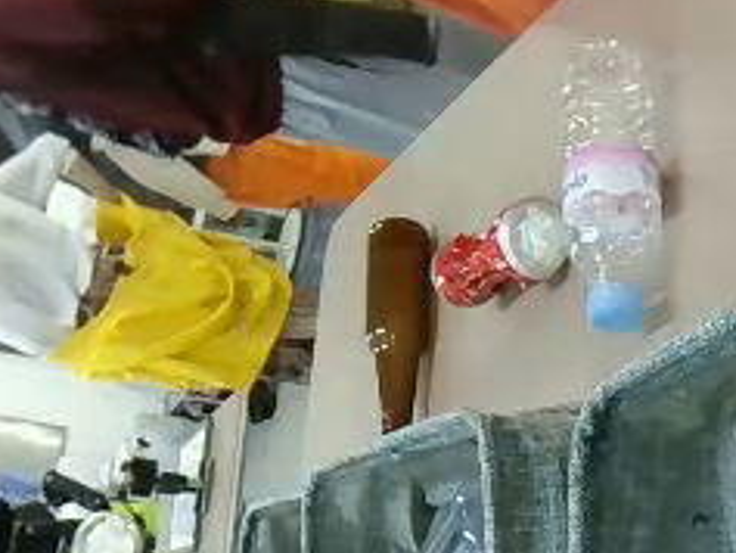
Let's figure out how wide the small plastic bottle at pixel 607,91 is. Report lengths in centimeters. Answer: Edge to edge, the small plastic bottle at pixel 607,91 spans 5.2 centimeters.
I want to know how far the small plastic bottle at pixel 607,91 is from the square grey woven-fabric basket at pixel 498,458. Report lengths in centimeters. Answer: The segment joining the small plastic bottle at pixel 607,91 and the square grey woven-fabric basket at pixel 498,458 has a length of 22.0 centimeters.
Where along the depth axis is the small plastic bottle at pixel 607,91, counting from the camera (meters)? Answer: From the viewpoint of this photo, the small plastic bottle at pixel 607,91 is 0.615 meters away.
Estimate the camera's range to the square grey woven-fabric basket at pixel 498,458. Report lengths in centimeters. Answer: The square grey woven-fabric basket at pixel 498,458 sits 54.8 centimeters from the camera.
